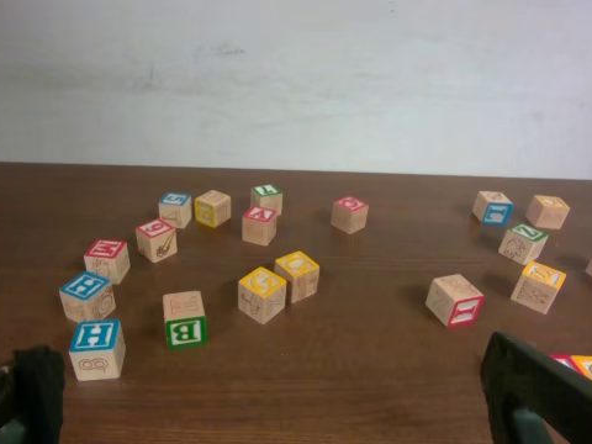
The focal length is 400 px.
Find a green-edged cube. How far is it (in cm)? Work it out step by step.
Pixel: (184, 310)
Edges: (182, 293), (188, 347)
Size in the image = sqrt((188 - 182)^2 + (347 - 293)^2) = 54 px
Physical size ≈ 4.2 cm
Depth = focal length * physical size / size in the image = 400 * 4.2 / 54 = 31.1 cm
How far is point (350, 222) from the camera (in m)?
0.46
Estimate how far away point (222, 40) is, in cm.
53.0
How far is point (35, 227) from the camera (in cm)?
45.8
